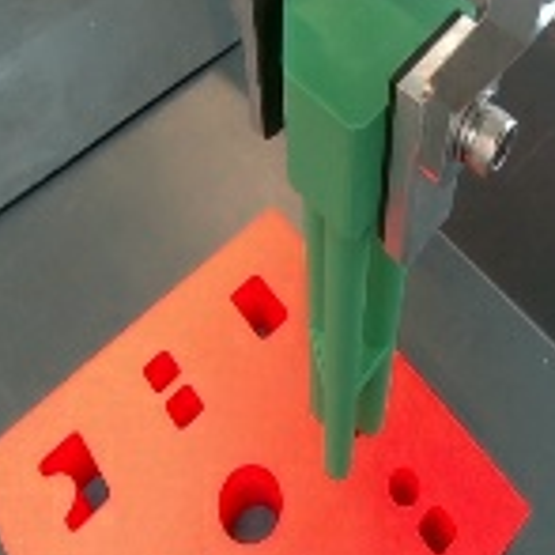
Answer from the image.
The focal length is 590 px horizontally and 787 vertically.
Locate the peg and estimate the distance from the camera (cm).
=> x=353, y=217, 12.9 cm
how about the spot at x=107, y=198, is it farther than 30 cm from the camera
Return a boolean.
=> true
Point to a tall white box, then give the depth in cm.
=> The camera can't see the tall white box from here.
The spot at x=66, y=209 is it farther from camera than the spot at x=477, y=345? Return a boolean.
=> true
